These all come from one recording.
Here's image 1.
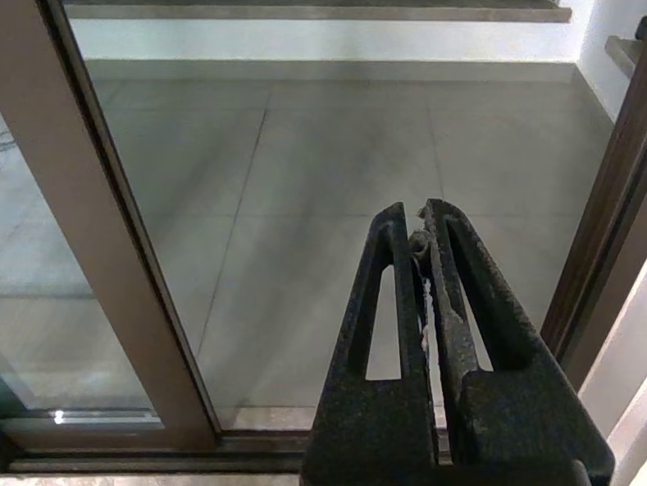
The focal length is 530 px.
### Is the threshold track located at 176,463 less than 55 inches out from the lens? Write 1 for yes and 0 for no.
1

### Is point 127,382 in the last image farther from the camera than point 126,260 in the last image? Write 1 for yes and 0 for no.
1

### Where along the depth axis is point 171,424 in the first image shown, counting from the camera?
39.0 inches.

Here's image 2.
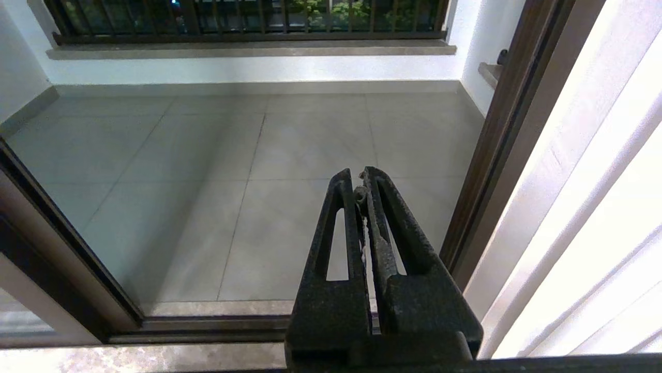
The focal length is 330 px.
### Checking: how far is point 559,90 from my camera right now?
The depth is 18.2 inches.

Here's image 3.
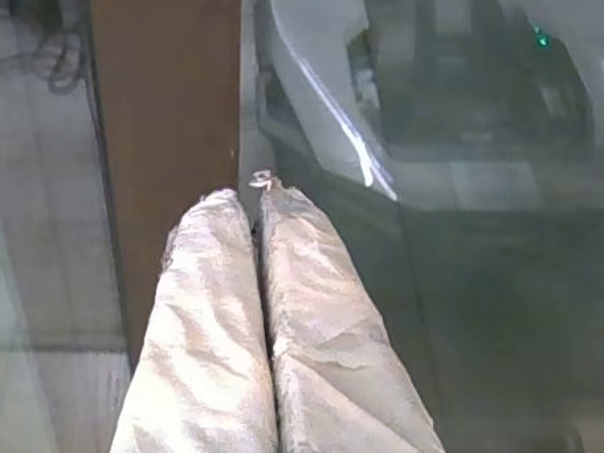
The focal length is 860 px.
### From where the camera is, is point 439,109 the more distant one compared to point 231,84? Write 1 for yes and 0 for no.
1

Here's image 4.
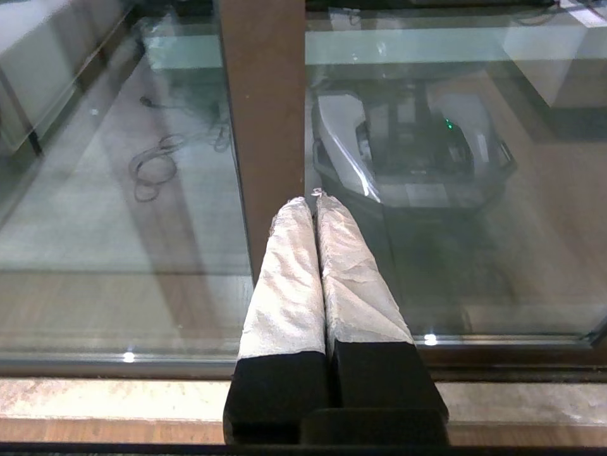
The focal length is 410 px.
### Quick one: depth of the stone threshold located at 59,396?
About 35.3 inches from the camera.

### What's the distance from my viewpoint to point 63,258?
Somewhere near 26.9 inches.

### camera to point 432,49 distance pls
It's 18.0 inches away.

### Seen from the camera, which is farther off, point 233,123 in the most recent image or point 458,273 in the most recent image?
Point 458,273 in the most recent image is deeper.

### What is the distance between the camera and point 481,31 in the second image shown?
Close to 70.7 inches.

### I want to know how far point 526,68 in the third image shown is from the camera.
22.3 inches.

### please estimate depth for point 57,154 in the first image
About 23.0 inches from the camera.

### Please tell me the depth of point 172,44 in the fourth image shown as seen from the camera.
Somewhere near 16.4 inches.

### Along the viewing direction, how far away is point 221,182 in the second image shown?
Depth: 54.6 inches.

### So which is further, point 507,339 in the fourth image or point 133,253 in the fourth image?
point 507,339 in the fourth image

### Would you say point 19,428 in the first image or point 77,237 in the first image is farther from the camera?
Point 19,428 in the first image.

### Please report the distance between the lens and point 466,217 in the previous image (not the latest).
About 26.2 inches.

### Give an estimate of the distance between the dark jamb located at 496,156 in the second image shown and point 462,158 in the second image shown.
Roughly 33.2 inches in a straight line.

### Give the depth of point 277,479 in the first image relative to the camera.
Its depth is about 39.4 inches.

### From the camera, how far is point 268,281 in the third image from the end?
43.2 inches or so.

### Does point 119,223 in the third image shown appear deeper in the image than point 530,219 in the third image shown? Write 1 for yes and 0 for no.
0

